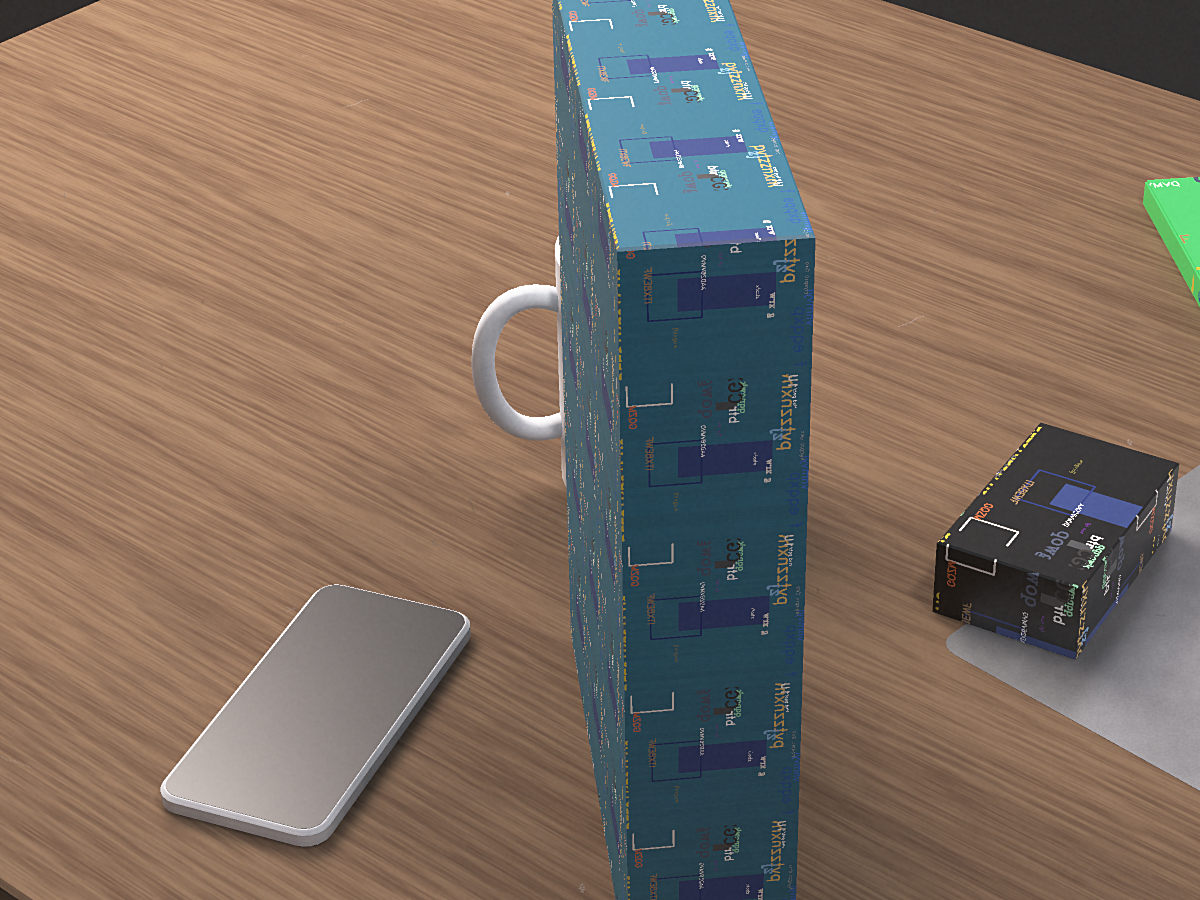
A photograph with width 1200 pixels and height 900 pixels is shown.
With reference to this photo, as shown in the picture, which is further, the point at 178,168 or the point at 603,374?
the point at 178,168

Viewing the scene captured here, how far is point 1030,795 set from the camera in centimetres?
100.4

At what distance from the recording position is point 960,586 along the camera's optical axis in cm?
108.2

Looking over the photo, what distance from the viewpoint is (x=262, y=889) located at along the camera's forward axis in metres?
0.97

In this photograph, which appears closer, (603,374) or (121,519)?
(603,374)

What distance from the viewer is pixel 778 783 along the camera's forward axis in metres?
0.89

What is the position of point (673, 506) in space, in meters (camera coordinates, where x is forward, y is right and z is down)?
(0.821, 0.022, 0.017)

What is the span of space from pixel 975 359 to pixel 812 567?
181 mm

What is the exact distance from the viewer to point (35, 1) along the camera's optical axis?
12.751ft

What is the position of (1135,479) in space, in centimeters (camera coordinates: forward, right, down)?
(111.1, 21.8, 1.2)

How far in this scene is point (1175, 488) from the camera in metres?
1.13

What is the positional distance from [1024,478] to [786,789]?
270 millimetres

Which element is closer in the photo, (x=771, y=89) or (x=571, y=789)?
(x=571, y=789)

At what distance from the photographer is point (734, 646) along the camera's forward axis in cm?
85.3

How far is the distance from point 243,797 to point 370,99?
1.924 feet

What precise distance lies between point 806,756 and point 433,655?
15.2cm

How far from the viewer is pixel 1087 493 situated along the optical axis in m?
1.10
